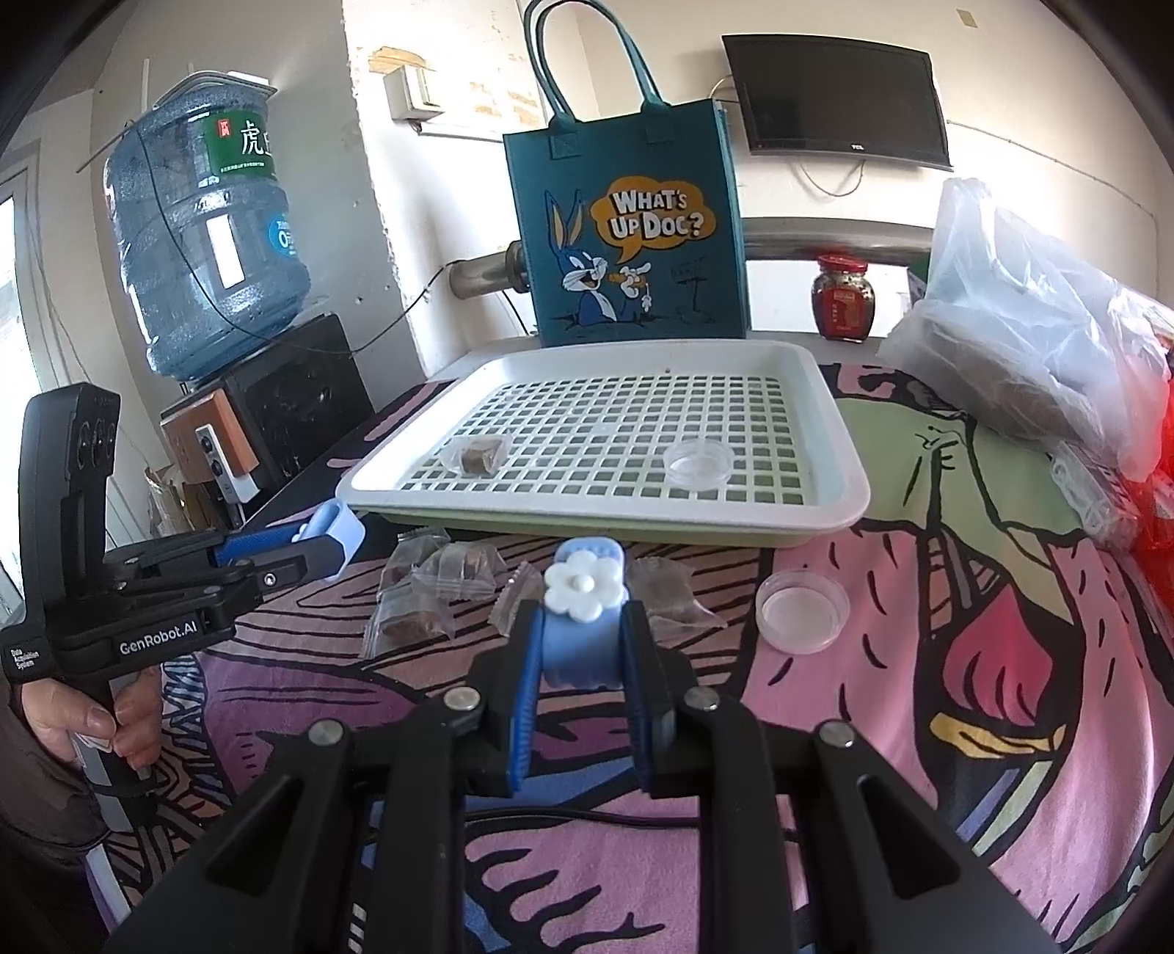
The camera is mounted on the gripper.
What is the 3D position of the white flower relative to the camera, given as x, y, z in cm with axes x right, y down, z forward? 0.1, 2.4, 11.8
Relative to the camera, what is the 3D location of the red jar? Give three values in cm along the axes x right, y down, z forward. 30.1, -23.4, 42.0
